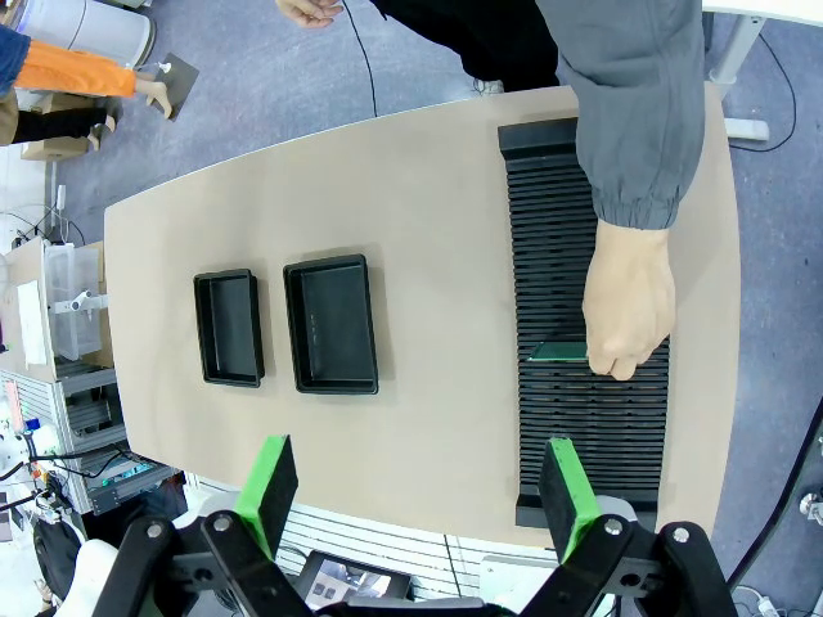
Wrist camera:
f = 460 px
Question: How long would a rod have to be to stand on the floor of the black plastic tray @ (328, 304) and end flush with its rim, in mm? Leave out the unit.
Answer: 29

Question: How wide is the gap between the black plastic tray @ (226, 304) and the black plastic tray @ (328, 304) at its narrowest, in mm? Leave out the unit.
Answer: 66

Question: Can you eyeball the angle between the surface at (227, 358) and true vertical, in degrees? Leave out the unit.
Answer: 89

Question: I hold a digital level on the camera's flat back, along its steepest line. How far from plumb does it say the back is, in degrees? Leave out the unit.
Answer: 65

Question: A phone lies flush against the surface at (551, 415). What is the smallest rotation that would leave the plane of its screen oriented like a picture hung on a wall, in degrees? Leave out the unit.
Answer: 89

